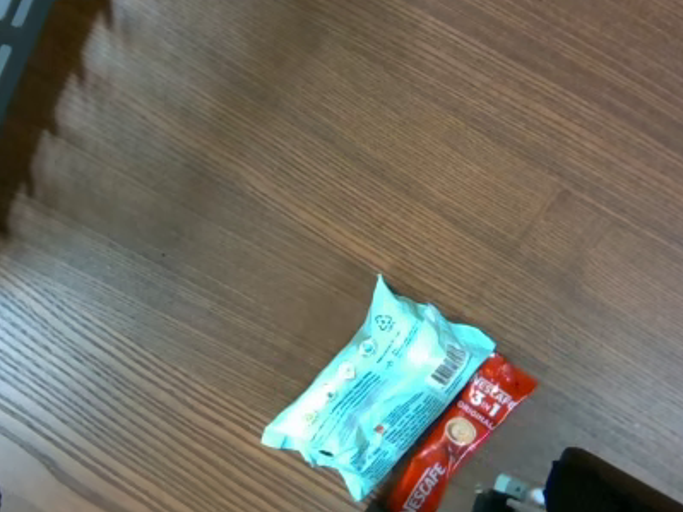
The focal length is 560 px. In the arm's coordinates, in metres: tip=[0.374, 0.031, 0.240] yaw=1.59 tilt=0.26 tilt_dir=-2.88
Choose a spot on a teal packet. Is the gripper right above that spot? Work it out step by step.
Teal packet: pixel (374, 399)
Where the gripper would land: (298, 254)
Gap right in the picture ≈ 0.046 m
Gap up in the picture ≈ -0.082 m
Picture right, in the arm's axes = (cos(yaw), sin(yaw)) = (cos(1.59), sin(1.59)) = (-0.019, 1.000)
Picture up, in the arm's axes = (-sin(yaw), cos(yaw)) = (-1.000, -0.019)
Move = gap right × picture right + gap up × picture up = 0.046 × (-0.019, 1.000) + (-0.082) × (-1.000, -0.019) = (0.081, 0.048) m
Goal = tip + move = (0.374, 0.031) + (0.081, 0.048) = (0.455, 0.079) m
Length of the move = √(0.081² + 0.048²) = 0.094 m
Lined up (within 0.02 m)? 0.094 ≥ 0.02, so no
